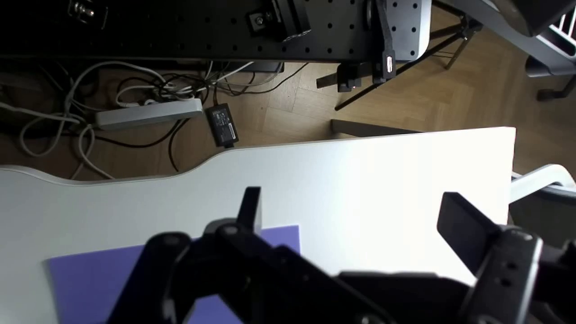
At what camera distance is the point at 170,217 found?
1.443ft

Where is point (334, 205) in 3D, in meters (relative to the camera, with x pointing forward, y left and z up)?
(0.500, -0.068, -0.064)

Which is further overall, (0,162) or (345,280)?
(0,162)

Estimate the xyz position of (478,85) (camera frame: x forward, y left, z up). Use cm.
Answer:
(167.3, -95.6, 39.8)

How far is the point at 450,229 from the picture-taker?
14.9 centimetres

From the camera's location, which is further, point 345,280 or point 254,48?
point 254,48

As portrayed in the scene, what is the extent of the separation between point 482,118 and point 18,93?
6.565 feet

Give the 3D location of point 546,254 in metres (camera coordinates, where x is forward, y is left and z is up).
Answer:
(0.114, -0.088, -0.031)

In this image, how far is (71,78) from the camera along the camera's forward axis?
1114 millimetres

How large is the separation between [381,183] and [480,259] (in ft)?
1.29

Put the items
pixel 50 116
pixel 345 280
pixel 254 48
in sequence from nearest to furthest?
pixel 345 280 → pixel 254 48 → pixel 50 116

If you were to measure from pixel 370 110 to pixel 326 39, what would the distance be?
1157 mm

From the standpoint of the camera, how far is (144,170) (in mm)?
1277

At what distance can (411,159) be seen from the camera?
0.52 metres

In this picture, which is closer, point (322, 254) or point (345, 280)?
point (345, 280)

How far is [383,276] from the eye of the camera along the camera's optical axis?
0.10 metres

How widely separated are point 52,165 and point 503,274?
140.8 centimetres

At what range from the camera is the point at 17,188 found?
0.39 m

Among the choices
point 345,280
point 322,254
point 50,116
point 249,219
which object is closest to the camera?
point 345,280

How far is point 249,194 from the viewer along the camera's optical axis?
146mm

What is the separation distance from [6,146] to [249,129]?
2.756 ft

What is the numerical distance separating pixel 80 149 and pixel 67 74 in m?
0.26

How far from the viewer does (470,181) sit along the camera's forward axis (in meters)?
0.56
